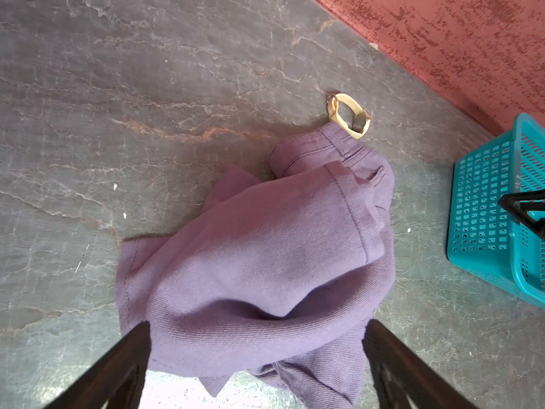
Question: Is the teal basket seen at 481,235 leftward or rightward of the gripper?
Answer: right

Question: Forward gap along the tool axis between gripper tips and the teal basket seen at 481,235?
Answer: 0.236 meters

